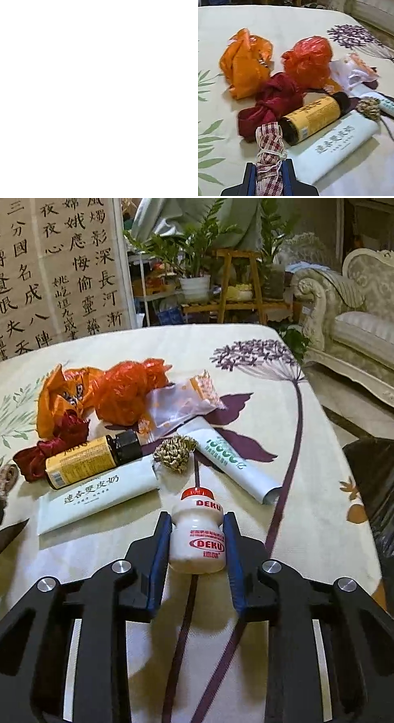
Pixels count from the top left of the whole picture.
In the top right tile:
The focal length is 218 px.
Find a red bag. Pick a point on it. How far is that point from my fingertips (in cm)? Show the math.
Where the fingertips would meet: at (267, 172), depth ≈ 13.1 cm
Red bag: at (306, 58), depth ≈ 20.2 cm
Ahead = object depth − fingertip depth = 20.2 − 13.1 = 7.1 cm
Right of the fingertips ≈ 3.7 cm
Down from the fingertips ≈ -8.9 cm
Straight-line distance = √(ahead² + right² + down²) = √(7.1² + 3.7² + (-8.9)²) = 12.0 cm
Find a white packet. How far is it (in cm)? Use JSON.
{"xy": [337, 150], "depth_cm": 16.0}
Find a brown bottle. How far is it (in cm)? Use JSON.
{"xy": [312, 118], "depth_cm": 16.7}
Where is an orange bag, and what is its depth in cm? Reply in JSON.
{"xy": [245, 62], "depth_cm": 18.8}
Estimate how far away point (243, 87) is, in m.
0.19
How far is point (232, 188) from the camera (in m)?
0.10
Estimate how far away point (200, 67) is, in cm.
24.3
